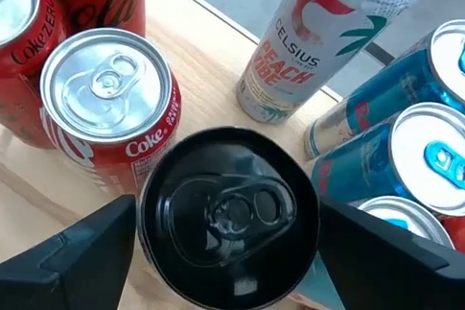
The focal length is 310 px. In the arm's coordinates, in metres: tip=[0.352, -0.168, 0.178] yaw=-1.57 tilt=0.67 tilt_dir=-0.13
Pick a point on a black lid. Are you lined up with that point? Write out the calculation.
Black lid: pixel (227, 216)
Going straight down, the gripper lands at: (232, 212)
Gap right in the image ≈ -0.004 m
Gap up in the image ≈ -0.003 m
Image right, in the arm's axes = (cos(yaw), sin(yaw)) = (cos(-1.57), sin(-1.57)) = (0.001, -1.000)
Image up, in the arm's axes = (-sin(yaw), cos(yaw)) = (1.000, 0.001)
Move = gap right × image right + gap up × image up = -0.004 × (0.001, -1.000) + (-0.003) × (1.000, 0.001) = (-0.003, 0.004) m
New position = tip + move = (0.352, -0.168) + (-0.003, 0.004) = (0.349, -0.164) m
Length of the move = √((-0.003)² + 0.004²) = 0.005 m
Lined up (within 0.02 m)? 0.005 < 0.02, so yes
